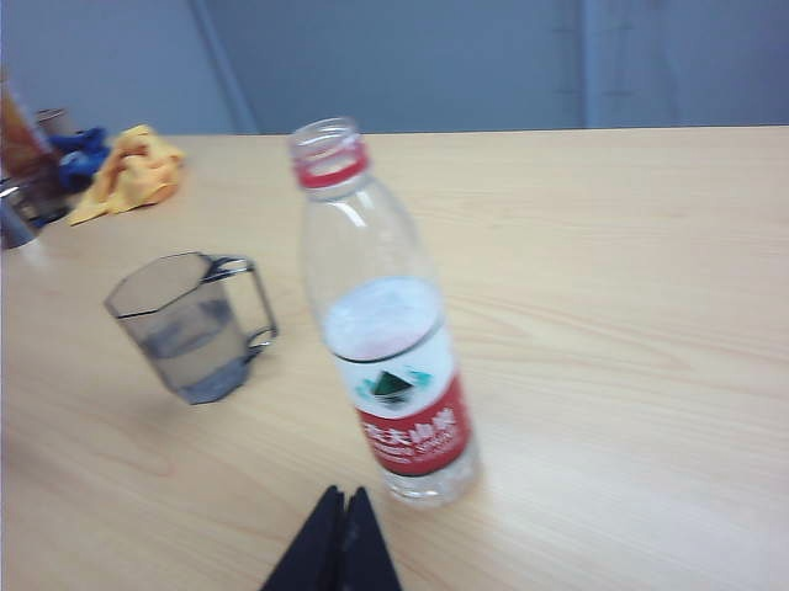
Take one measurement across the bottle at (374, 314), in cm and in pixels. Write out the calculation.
Actual span ≈ 5.7 cm
Endpoints: (322, 332), (439, 293)
Span in pixels = sqrt((439 - 322)^2 + (332 - 293)^2) = 123 px
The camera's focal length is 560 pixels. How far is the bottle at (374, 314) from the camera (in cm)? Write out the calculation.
Distance = focal length * actual span / span in pixels = 560 * 5.7 / 123 = 26.0 cm
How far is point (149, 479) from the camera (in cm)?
40.6
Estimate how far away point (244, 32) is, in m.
2.294
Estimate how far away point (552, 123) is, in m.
1.920
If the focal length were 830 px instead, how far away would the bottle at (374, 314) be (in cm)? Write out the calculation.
Distance = focal length * actual span / span in pixels = 830 * 5.7 / 123 = 38.5 cm
